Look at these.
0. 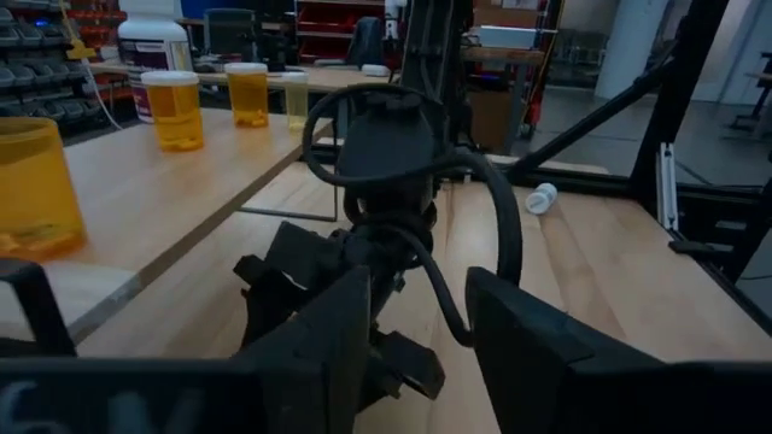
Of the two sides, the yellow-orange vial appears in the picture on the left.
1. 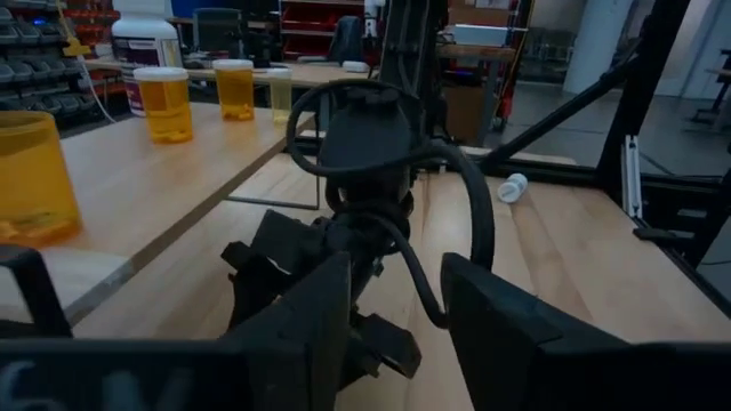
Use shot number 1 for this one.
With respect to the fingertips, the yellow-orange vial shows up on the left side of the frame.
